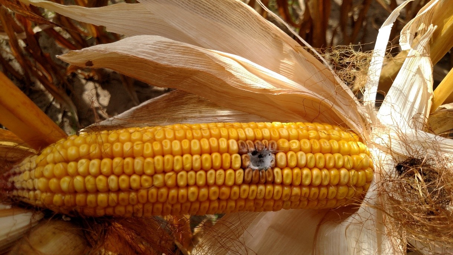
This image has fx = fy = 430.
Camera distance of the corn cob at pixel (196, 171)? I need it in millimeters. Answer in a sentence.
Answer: Measured from the camera, the corn cob at pixel (196, 171) is 207 millimeters away.
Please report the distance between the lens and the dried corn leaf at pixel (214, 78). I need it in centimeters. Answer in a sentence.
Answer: The dried corn leaf at pixel (214, 78) has a depth from the camera of 23.2 centimeters.
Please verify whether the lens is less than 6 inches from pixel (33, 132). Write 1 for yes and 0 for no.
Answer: 0
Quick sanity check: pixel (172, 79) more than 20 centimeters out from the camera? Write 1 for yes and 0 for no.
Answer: 1
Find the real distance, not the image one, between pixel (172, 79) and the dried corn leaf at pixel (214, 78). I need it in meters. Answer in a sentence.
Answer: Taking depth into account, pixel (172, 79) and the dried corn leaf at pixel (214, 78) are 0.025 meters apart.
